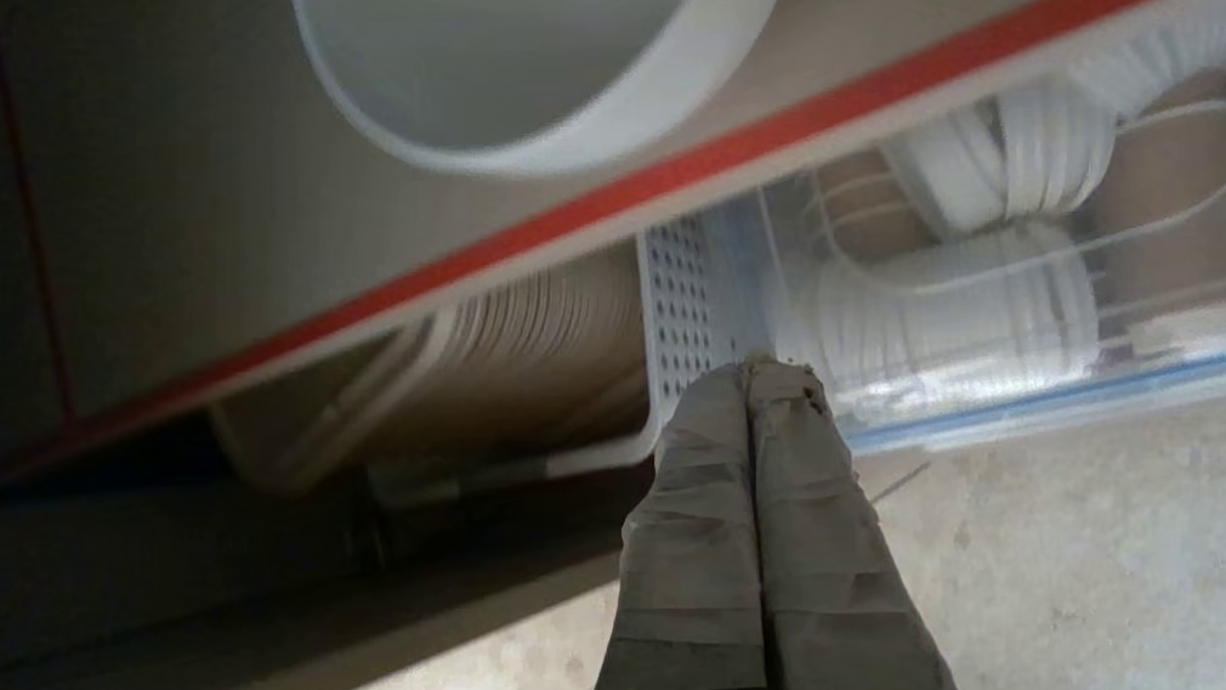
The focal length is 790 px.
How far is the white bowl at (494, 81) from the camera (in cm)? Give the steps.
True size: about 8.8 cm
Edge pixels: (321, 81), (722, 81)
Apparent size = 722 - 321 = 401 px
Distance from the camera = focal length * true size / apparent size = 790 * 8.8 / 401 = 17.3 cm
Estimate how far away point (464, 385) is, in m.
0.420
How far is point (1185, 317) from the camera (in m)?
0.317
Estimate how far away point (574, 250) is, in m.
0.230
